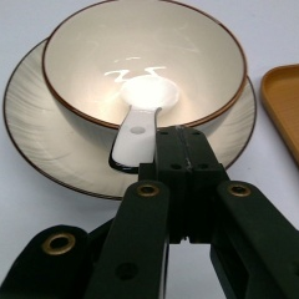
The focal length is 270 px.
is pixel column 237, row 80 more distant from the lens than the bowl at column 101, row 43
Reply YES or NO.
NO

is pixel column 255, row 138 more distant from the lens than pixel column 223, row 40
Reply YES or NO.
YES

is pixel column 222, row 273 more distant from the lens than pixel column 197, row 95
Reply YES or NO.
NO

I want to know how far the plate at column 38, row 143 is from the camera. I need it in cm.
18 centimeters

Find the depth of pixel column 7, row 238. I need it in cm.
16 centimeters

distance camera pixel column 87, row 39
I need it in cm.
18 centimeters

